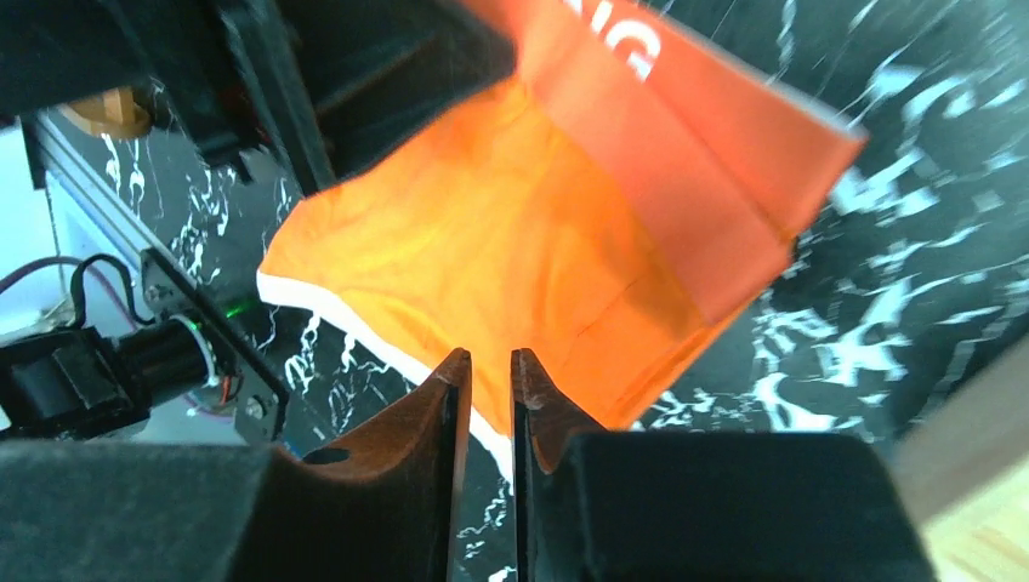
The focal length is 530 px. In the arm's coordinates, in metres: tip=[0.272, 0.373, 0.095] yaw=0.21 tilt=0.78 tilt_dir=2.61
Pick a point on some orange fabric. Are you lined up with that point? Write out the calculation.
Orange fabric: pixel (569, 229)
Where the gripper would land if lowered vertically: (594, 290)
Offset right in the picture ≈ -0.012 m
Offset up in the picture ≈ 0.022 m
Picture right, in the arm's axes = (cos(yaw), sin(yaw)) = (cos(0.21), sin(0.21)) = (0.978, 0.208)
Picture up, in the arm's axes = (-sin(yaw), cos(yaw)) = (-0.208, 0.978)
Move = offset right * picture right + offset up * picture up = -0.012 * (0.978, 0.208) + 0.022 * (-0.208, 0.978) = (-0.016, 0.019) m
Goal = tip + move = (0.272, 0.373) + (-0.016, 0.019) = (0.256, 0.392) m
Distance to move = sqrt((-0.016)^2 + 0.019^2) = 0.025 m
Lined up (within 0.02 m)? 0.025 >= 0.02, so no
